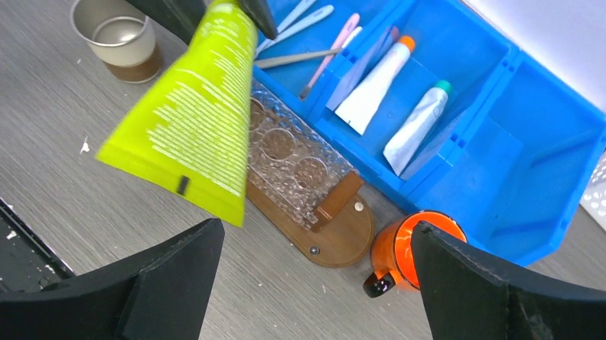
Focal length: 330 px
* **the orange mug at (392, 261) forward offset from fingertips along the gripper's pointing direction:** 8 cm
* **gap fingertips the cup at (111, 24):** 42 cm
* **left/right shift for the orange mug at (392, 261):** right: 8 cm
